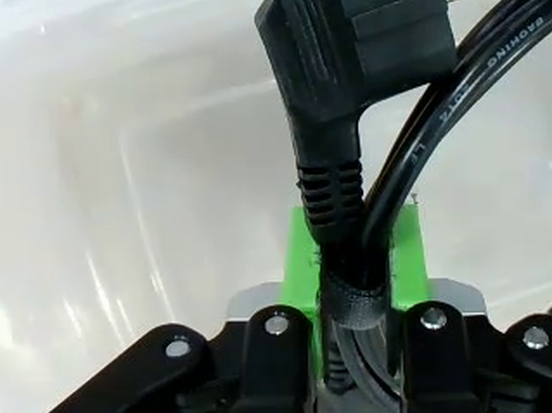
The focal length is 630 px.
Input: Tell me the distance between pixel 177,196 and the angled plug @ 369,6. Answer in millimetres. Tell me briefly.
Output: 159mm
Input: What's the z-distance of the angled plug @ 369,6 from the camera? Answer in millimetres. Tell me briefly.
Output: Roughly 106mm from the viewpoint.
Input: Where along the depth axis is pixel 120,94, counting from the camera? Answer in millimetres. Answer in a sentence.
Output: I'd say 234mm.
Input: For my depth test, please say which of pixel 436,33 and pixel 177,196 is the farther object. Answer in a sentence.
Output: It would be pixel 177,196.
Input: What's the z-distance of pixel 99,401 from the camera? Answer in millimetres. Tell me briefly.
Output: 101mm from the camera.
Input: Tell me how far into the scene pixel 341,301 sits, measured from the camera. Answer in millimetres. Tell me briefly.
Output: 144mm, roughly.
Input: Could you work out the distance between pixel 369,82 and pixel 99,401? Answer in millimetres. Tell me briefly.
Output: ~75mm
